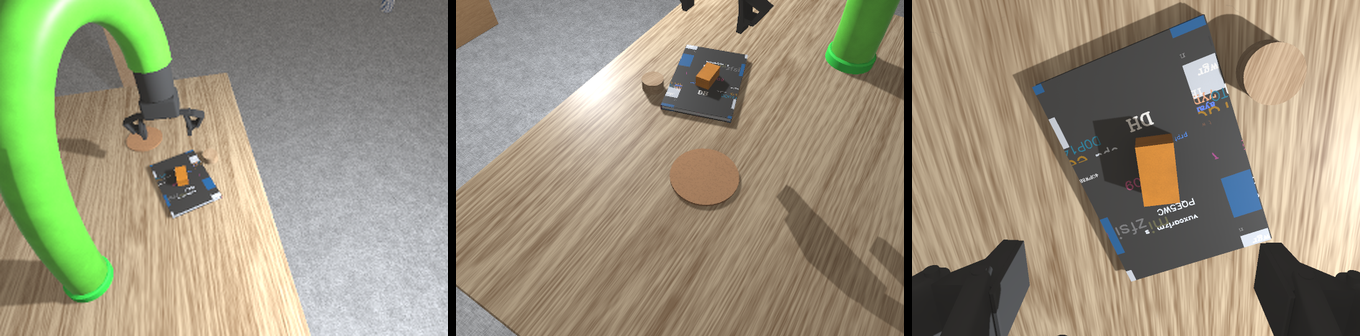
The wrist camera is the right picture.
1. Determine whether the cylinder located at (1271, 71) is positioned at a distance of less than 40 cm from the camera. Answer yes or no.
yes
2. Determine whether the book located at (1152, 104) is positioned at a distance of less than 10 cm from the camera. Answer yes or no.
no
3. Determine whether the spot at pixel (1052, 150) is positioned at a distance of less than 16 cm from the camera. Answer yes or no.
no
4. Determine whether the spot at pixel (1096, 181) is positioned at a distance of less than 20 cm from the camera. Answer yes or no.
no
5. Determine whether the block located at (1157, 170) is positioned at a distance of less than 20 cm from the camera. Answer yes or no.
no
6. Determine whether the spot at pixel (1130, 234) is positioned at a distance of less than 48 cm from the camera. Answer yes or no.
yes
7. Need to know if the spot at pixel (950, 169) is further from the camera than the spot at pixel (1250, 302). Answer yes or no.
no
